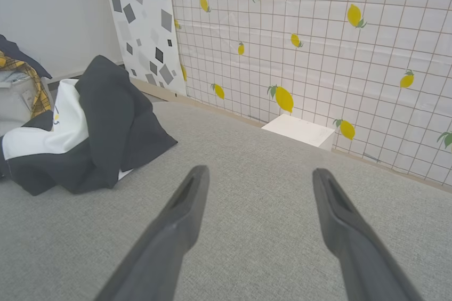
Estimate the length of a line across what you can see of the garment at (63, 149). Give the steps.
Real size ~ 18.3 cm
Endpoints: (16, 182), (143, 95)
Size in pixels = sqrt((143 - 16)**2 + (182 - 95)**2) = 154 px
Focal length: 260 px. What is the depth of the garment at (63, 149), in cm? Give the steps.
Distance = focal length * real size / size in pixels = 260 * 18.3 / 154 = 30.9 cm
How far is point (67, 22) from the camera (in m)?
1.50
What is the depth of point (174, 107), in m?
0.54
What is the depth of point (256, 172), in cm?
34.6
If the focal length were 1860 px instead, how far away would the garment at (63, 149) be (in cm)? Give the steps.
Distance = focal length * real size / size in pixels = 1860 * 18.3 / 154 = 221.0 cm
